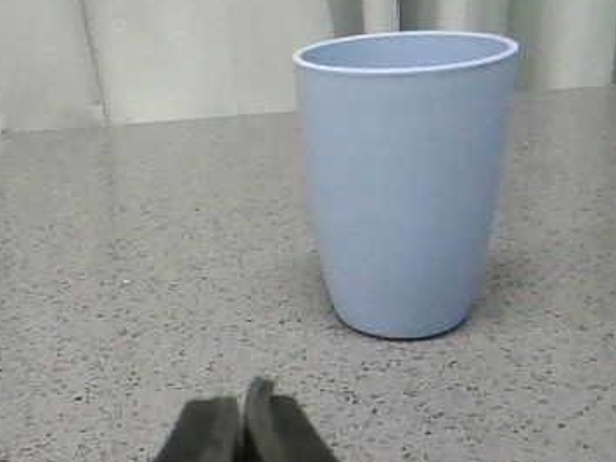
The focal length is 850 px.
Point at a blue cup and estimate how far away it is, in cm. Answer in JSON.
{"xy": [405, 180], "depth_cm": 28.7}
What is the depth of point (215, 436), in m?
0.106
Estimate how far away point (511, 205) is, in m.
0.450
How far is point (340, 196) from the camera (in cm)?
30.2
